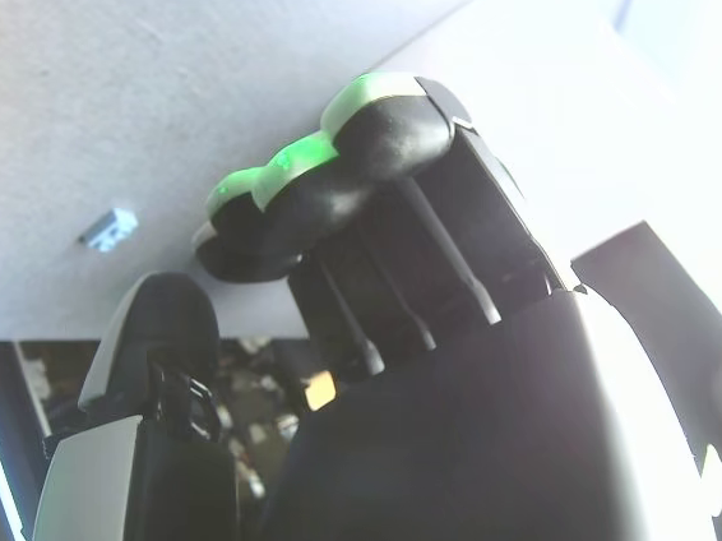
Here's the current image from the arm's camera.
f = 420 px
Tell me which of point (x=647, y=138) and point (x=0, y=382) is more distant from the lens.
Point (x=0, y=382)
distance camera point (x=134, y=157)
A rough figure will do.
26 cm
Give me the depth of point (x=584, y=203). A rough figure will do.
24 cm
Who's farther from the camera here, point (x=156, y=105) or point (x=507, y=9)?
Point (x=507, y=9)
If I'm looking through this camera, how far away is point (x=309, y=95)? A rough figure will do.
28 cm
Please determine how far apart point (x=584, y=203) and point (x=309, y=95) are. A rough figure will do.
19 cm
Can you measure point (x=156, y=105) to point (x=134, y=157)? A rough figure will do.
4 cm
